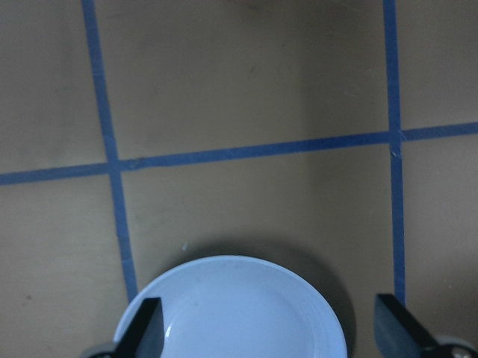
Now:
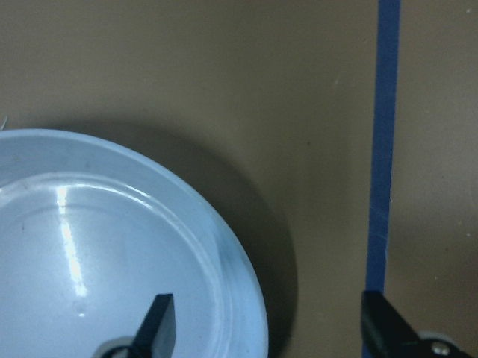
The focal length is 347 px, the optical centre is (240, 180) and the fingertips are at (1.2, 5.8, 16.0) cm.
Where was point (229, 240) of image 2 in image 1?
[321, 303]
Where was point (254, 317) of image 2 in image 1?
[336, 342]
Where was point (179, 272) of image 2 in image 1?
[289, 322]
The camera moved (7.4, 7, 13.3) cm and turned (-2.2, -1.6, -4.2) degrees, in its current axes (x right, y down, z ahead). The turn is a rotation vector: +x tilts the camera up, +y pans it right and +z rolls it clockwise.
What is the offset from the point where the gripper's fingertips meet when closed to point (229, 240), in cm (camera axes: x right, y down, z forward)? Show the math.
Same point in image 1: (321, 303)
Lens distortion: small
Without the rotation = (321, 303) rotated by (2.2, 1.6, 4.2) degrees = (321, 295)
Shift in x = 321 - 229 = 92 px
Pixels from centre = 321 - 240 = 81 px
Depth = (focal length * move right - pixels from centre * move ahead) / shift = (347 * 7.4 - 81 * 13.3) / 92 = (2567.8 - 1077.3) / 92 = 1490.5 / 92 = 16.2 cm
Right of the camera = (x - centre x) * depth / focal length = (229 - 240) * 16.2 / 347 = -0.5 cm
Down from the camera = (y - centre y) * depth / focal length = (240 - 180) * 16.2 / 347 = 2.8 cm
Offset = (right, down, depth) - fingertips = (-0.5, 2.8, 16.2) - (1.2, 5.8, 16.0) = (-1.7, -3.0, 0.2) cm
Between the fingers? no
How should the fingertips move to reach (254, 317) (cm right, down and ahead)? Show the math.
Same point in image 1: (336, 342)
Lens distortion: small
Without the rotation = (336, 342) rotated by (2.2, 1.6, 4.2) degrees = (333, 334)
Shift in x = 333 - 254 = 79 px
Pixels from centre = 333 - 240 = 93 px
Depth = (focal length * move right - pixels from centre * move ahead) / shift = (347 * 7.4 - 93 * 13.3) / 79 = (2567.8 - 1236.9) / 79 = 1330.9 / 79 = 16.8 cm
Right of the camera = (x - centre x) * depth / focal length = (254 - 240) * 16.8 / 347 = 0.7 cm
Down from the camera = (y - centre y) * depth / focal length = (317 - 180) * 16.8 / 347 = 6.6 cm
Offset = (right, down, depth) - fingertips = (0.7, 6.6, 16.8) - (1.2, 5.8, 16.0) = (-0.5, 0.8, 0.8) cm
Between the fingers? maybe
